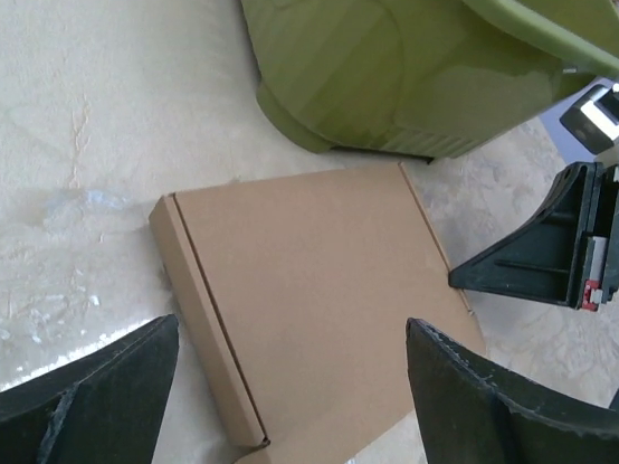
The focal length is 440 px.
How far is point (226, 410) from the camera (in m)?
0.215
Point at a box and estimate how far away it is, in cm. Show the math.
Location: (301, 274)
Endpoints: (284, 178), (366, 444)
Size in the image = √((366 - 284)² + (444 - 178)²) = 278 px
True size ≈ 15.8 cm
Depth = focal length · true size / size in the image = 440 · 15.8 / 278 = 25.0 cm
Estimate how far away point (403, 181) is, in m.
0.336
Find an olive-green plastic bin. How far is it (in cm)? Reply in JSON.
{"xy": [425, 69], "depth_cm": 25.0}
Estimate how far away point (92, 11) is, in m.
0.276
